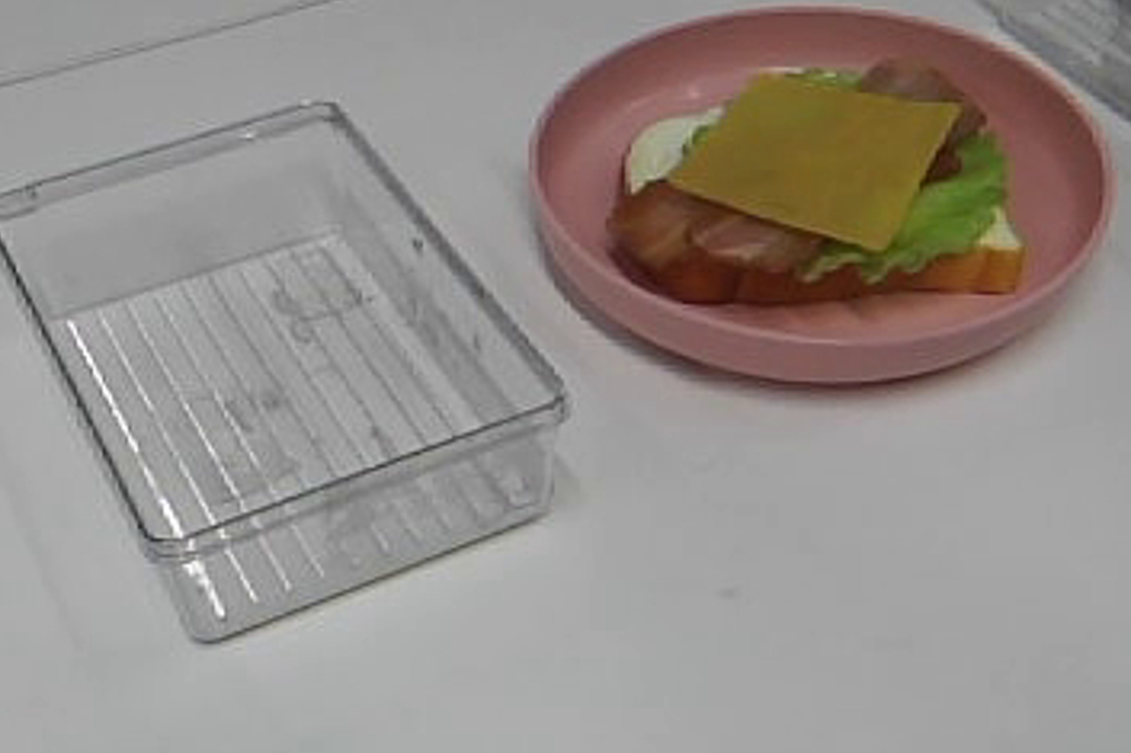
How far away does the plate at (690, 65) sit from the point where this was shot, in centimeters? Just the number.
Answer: 63.7
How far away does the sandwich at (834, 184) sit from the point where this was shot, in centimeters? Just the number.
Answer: 54.7
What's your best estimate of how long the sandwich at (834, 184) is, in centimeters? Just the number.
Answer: 13.6
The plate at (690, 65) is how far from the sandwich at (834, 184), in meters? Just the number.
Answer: 0.121
